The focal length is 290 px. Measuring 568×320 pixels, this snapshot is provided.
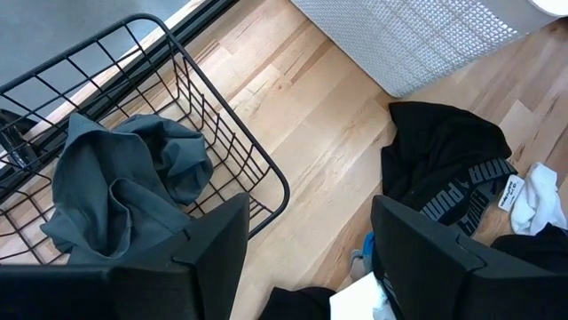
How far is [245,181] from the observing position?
0.369 meters

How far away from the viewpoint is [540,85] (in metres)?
0.465

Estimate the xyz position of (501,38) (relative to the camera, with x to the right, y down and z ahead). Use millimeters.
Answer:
(182, -105, 240)

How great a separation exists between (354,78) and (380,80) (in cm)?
3.6

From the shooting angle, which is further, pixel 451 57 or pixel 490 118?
pixel 490 118

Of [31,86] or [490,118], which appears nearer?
[490,118]

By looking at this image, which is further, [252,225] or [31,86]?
[31,86]

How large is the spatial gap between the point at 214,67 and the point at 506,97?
0.453 m

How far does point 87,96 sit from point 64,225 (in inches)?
6.66

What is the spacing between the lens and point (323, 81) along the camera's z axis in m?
0.410

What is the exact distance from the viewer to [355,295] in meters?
0.332

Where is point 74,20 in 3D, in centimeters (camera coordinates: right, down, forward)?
(-90.7, -60.7, 121.9)

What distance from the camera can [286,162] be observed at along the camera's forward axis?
0.382 meters

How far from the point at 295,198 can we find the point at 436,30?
0.242 m

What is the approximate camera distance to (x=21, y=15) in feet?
3.908

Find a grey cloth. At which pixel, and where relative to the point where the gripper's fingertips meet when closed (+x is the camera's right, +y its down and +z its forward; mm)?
(124,177), offset (-152, -6, 142)

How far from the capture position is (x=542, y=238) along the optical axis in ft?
1.272

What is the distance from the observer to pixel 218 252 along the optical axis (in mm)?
71
